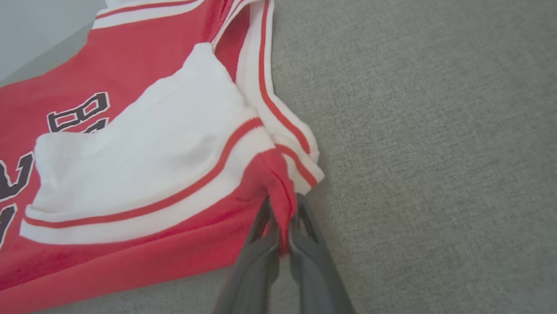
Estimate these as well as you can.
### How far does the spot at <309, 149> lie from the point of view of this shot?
134 mm

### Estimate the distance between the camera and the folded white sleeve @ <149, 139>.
169 mm

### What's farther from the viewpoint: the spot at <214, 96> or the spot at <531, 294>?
The spot at <214, 96>

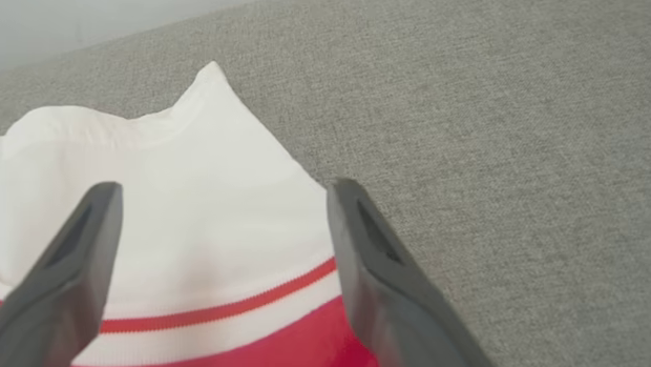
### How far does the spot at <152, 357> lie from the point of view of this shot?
143 mm

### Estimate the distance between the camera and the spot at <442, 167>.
182 mm

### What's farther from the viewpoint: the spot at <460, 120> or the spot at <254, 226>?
The spot at <460, 120>

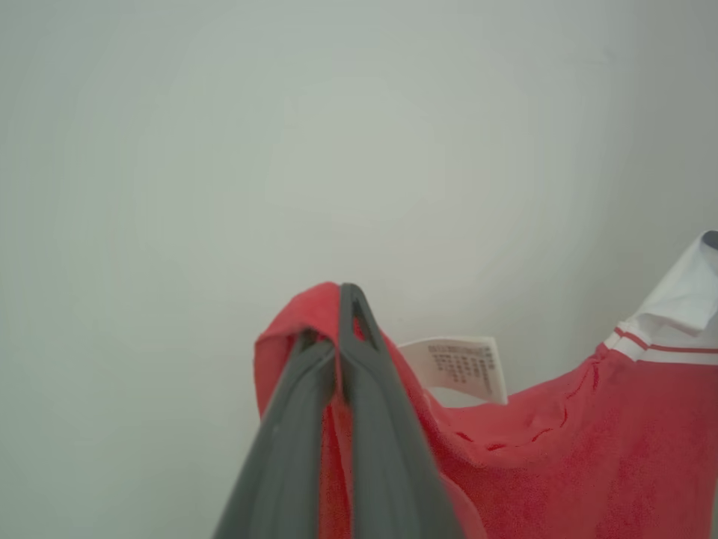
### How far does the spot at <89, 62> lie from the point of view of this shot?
313 mm

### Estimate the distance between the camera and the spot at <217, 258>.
309 mm

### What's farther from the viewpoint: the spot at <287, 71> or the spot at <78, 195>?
The spot at <287, 71>

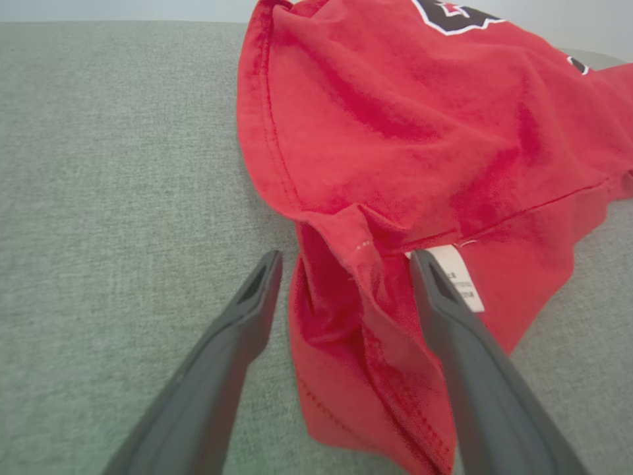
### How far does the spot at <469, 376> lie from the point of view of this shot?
63 mm

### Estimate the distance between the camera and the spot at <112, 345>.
106 mm

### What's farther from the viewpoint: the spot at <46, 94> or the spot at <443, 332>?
The spot at <46, 94>

